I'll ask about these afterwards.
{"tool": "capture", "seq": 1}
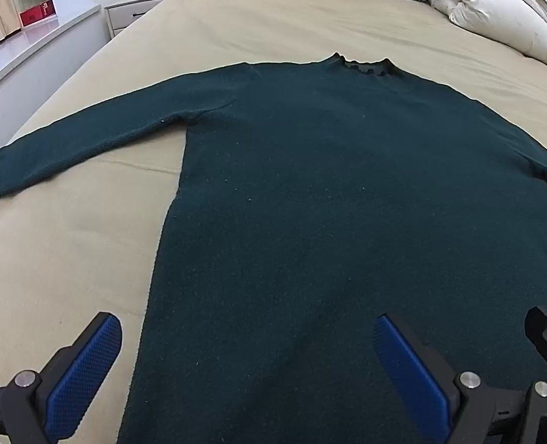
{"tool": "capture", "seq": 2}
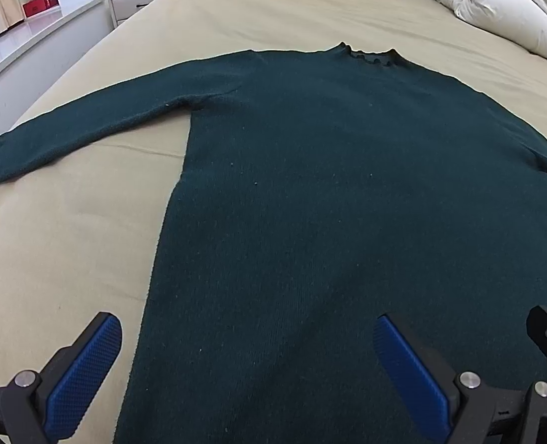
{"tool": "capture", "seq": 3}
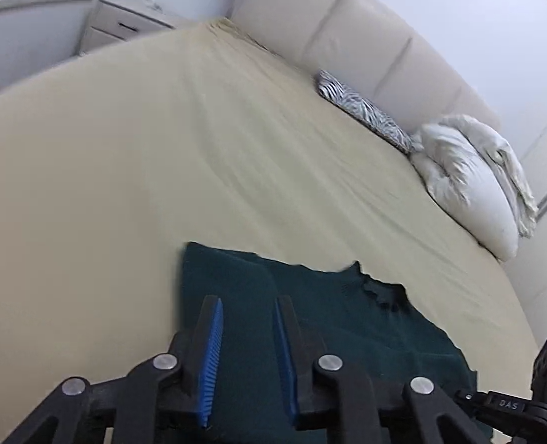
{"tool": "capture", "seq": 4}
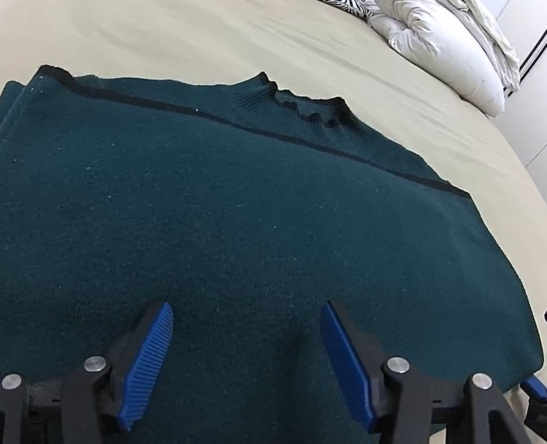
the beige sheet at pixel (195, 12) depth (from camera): 382 mm.
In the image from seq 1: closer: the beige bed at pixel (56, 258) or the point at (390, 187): The beige bed at pixel (56, 258).
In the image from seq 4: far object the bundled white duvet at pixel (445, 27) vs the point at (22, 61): The bundled white duvet at pixel (445, 27).
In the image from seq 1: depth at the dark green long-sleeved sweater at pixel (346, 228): 230 mm.
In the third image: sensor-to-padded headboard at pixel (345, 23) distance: 1395 mm.
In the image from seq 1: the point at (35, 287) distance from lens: 187 mm.
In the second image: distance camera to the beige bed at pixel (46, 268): 185 mm.
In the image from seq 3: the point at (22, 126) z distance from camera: 222 mm.
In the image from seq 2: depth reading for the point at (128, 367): 155 mm.
